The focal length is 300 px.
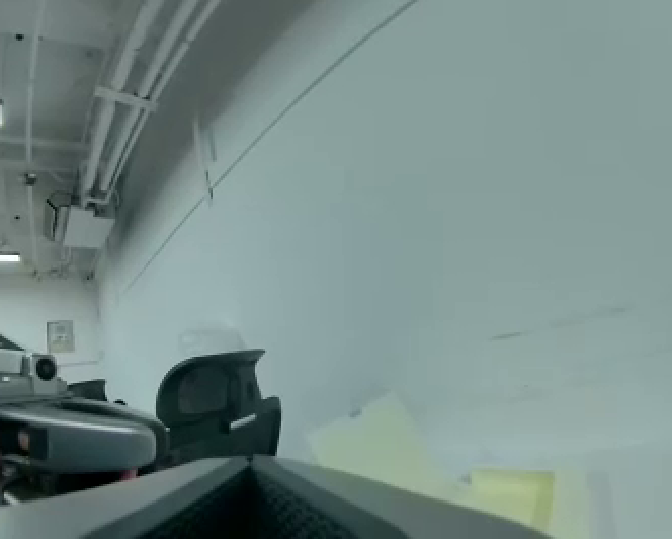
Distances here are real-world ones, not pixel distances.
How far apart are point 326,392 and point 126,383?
117.86 inches

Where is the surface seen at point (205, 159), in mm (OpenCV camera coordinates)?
(-777, -708, 1758)

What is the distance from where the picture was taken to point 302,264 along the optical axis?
1219 millimetres

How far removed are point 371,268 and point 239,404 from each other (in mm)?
597

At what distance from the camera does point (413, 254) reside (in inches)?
37.01

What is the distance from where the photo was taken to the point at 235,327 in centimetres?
148.4

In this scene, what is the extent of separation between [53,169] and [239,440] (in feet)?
10.425

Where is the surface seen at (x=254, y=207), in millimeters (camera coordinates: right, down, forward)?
(-384, -305, 1440)

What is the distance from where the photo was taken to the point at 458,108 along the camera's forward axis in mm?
871

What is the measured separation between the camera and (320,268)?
1.161m

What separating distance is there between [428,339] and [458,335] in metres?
0.090

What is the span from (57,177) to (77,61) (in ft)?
3.905

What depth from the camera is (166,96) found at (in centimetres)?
235.7

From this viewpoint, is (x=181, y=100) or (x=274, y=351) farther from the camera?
(x=181, y=100)

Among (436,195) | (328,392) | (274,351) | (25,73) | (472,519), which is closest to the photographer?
(472,519)

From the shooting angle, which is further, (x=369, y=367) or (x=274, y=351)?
(x=274, y=351)

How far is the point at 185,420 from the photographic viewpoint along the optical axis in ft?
1.873

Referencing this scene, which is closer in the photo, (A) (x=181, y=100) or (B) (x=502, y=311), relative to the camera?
(B) (x=502, y=311)

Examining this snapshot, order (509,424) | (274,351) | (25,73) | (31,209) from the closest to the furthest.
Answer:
(509,424) < (274,351) < (25,73) < (31,209)

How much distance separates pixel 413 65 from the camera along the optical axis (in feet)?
3.142

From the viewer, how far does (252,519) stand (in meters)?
0.084

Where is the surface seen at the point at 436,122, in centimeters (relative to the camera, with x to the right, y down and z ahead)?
(31.0, -44.0, 91.3)

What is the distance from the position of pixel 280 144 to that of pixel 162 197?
138.1 centimetres
